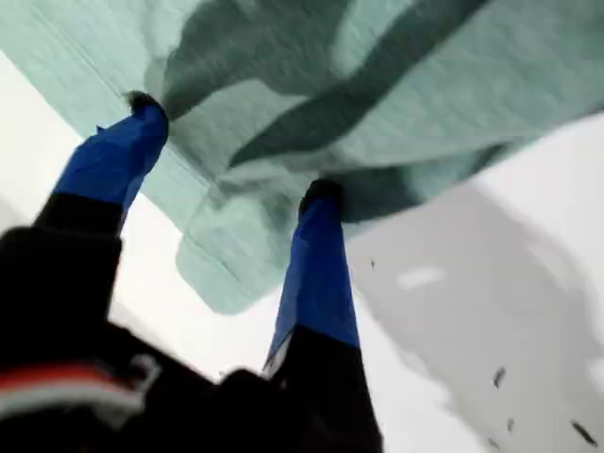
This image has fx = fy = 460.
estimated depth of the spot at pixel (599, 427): 17.6 centimeters
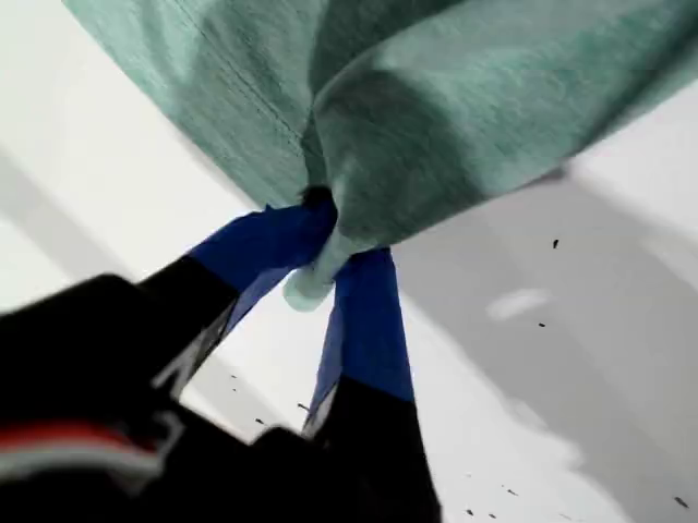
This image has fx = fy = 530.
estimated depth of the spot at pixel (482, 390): 18.1 centimeters
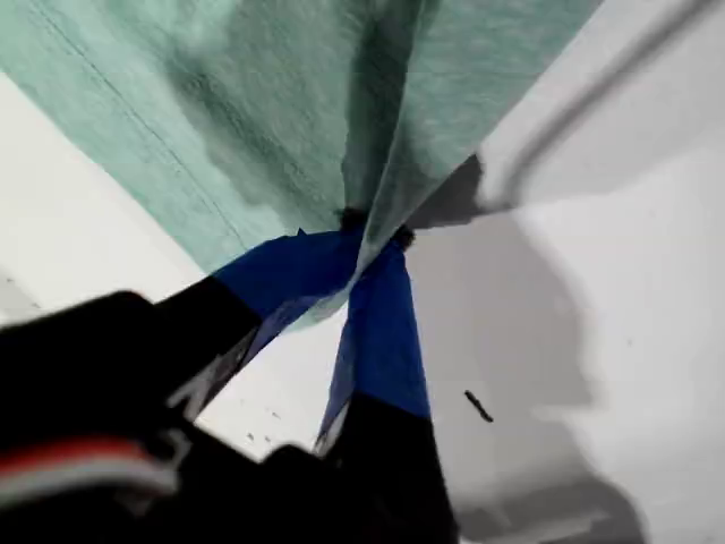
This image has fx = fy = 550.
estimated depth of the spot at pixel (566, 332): 16.0 centimeters
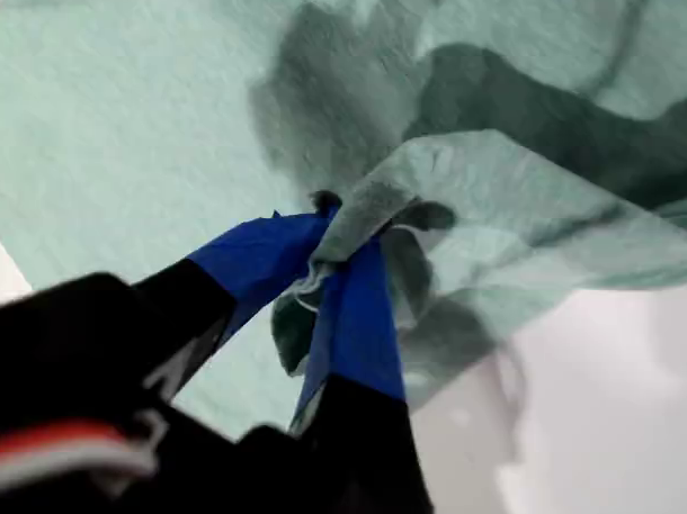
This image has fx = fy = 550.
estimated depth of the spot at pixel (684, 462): 21.3 centimeters
